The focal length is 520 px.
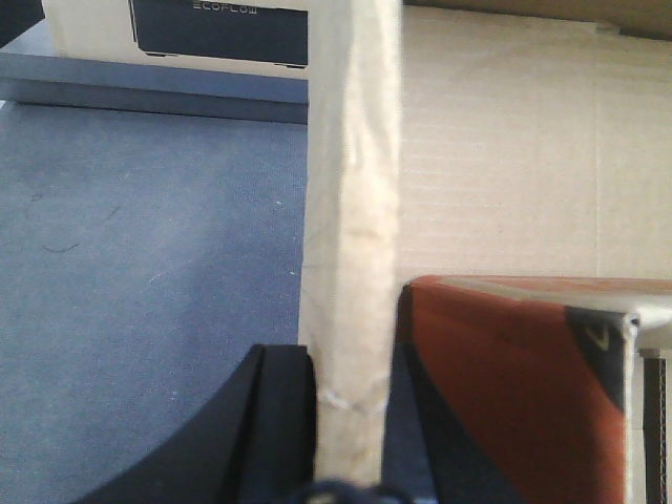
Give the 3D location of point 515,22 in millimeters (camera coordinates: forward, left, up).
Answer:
(281, -103, 112)

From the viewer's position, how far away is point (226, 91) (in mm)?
709

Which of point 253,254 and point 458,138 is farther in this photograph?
point 253,254

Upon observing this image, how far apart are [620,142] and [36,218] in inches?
23.80

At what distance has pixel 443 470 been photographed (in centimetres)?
7.1

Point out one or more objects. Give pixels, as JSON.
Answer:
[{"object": "printed carton", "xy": [211, 32]}]

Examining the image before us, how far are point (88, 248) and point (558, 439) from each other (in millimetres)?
568

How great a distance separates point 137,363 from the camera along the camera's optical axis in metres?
0.507

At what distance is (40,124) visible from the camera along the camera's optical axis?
724mm

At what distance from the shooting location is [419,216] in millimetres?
267

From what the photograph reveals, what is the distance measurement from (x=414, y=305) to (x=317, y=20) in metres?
0.144

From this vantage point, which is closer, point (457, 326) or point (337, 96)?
point (337, 96)

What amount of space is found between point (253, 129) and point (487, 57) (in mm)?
517

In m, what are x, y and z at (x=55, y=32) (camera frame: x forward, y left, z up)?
(0.672, 0.347, 0.255)

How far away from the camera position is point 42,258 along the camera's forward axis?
22.73 inches

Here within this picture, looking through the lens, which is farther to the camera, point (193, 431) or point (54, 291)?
point (54, 291)

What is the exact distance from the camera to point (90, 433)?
0.460 meters

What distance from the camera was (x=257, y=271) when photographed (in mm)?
603
